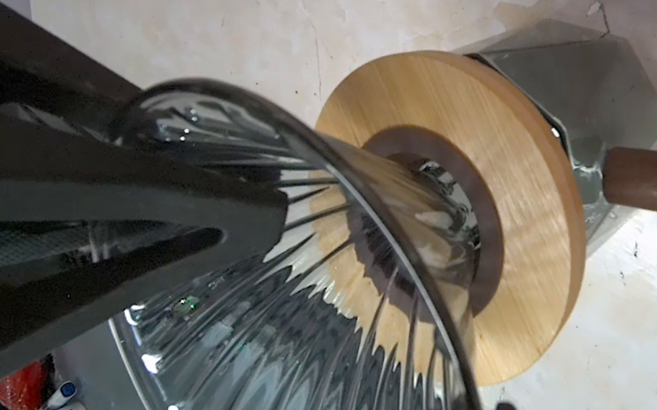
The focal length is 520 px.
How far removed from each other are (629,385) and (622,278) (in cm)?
5.3

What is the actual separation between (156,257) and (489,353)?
0.093 m

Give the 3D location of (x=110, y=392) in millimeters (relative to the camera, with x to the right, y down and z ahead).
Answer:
(-247, 208, 755)

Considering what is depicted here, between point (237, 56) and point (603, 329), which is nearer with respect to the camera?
point (603, 329)

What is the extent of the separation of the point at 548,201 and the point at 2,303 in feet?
0.409

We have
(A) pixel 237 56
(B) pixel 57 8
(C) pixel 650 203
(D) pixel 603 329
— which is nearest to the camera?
(C) pixel 650 203

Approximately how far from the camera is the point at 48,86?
12.8cm

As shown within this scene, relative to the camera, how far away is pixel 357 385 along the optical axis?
0.163 metres

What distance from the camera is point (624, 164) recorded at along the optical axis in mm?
133

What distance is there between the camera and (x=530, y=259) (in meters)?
0.133

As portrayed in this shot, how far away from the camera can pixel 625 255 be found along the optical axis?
21.5cm

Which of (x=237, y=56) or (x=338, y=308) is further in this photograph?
(x=237, y=56)

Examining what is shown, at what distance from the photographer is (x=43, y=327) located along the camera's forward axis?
0.134m

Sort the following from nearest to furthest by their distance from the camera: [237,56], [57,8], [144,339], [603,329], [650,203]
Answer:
[650,203], [144,339], [603,329], [237,56], [57,8]

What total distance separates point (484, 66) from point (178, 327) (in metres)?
0.114

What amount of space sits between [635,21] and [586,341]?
0.150m

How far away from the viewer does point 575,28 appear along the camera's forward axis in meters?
0.201

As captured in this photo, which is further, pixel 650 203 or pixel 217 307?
pixel 217 307

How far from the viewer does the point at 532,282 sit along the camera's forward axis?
13.4 centimetres

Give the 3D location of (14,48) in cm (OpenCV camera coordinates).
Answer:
(-6.2, -3.2, 12.6)

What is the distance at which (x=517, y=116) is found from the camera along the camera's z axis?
0.404ft

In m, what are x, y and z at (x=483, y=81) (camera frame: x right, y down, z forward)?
(0.040, -0.030, 0.128)

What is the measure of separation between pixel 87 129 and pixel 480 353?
0.382 ft
